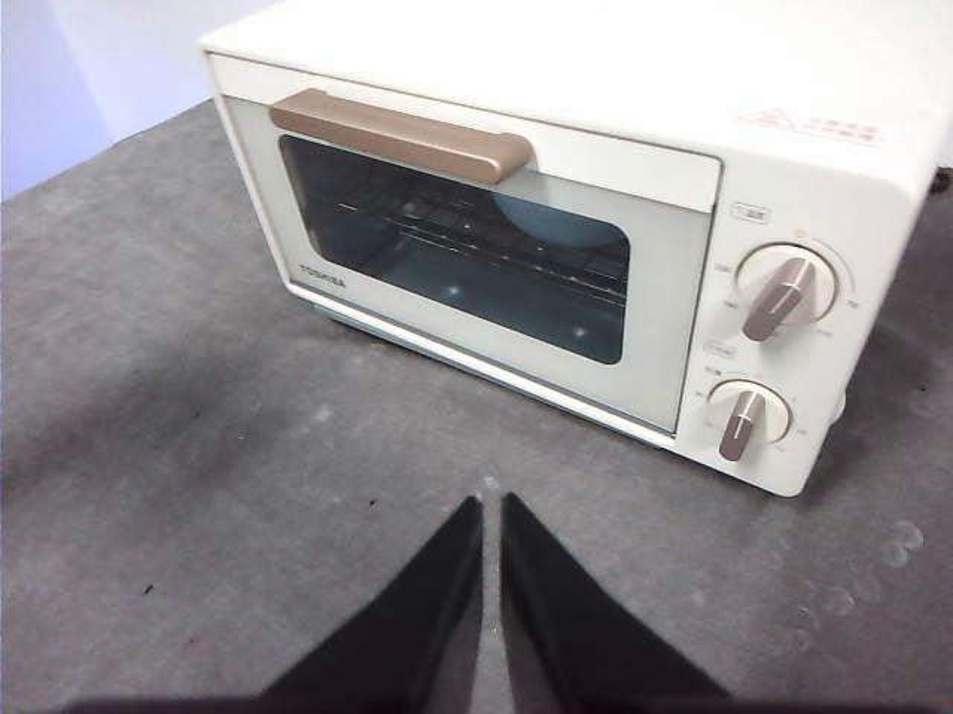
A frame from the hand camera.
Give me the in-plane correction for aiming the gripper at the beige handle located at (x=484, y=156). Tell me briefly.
0.1 in left and 1.9 in up.
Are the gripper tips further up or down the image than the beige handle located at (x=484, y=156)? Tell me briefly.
In the image, the gripper tips appear further down.
